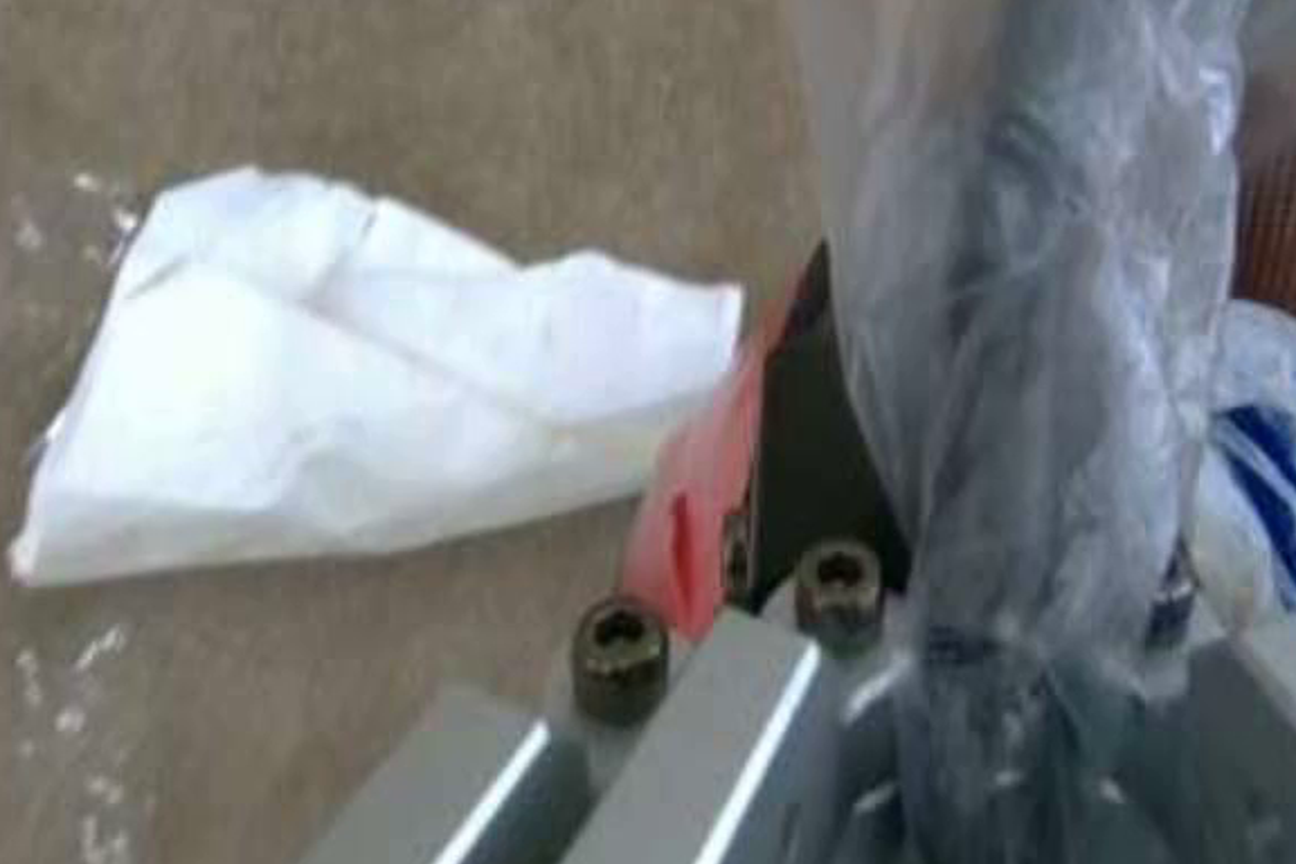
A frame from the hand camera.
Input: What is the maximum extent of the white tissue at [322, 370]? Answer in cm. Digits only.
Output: 24.5
